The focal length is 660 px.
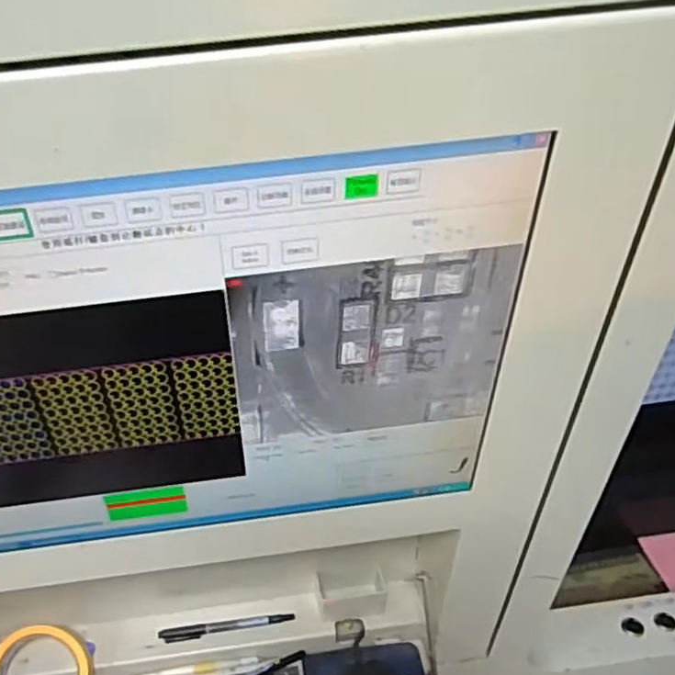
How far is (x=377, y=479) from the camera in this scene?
464 millimetres

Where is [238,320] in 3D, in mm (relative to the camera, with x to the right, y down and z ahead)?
(-56, -7, 372)

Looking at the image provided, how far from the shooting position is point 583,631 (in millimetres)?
736

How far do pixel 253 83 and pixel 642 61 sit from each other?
0.18m

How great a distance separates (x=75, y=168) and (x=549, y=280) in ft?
0.85

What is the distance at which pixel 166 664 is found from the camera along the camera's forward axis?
1.970ft

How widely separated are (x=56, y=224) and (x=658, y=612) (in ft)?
2.54

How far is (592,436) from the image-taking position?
1.590 ft

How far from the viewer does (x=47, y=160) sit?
0.978ft

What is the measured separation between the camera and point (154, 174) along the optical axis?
1.026 feet

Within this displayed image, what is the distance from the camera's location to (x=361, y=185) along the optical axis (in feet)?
1.13

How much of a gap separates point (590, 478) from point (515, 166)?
0.27m

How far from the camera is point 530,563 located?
56.3 cm

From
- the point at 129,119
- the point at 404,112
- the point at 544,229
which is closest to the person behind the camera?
the point at 129,119

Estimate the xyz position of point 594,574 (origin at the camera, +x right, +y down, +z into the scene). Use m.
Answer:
(0.374, 0.349, 0.953)

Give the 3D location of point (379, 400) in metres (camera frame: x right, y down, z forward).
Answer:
(0.026, 0.043, 0.427)

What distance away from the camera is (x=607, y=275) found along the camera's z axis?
1.341 feet

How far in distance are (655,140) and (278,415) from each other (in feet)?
0.80

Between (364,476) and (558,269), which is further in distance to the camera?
(364,476)

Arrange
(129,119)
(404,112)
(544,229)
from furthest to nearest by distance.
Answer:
1. (544,229)
2. (404,112)
3. (129,119)

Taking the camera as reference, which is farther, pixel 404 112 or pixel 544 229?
pixel 544 229

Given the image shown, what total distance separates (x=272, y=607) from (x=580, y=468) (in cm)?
33.1

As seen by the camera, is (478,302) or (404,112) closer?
(404,112)
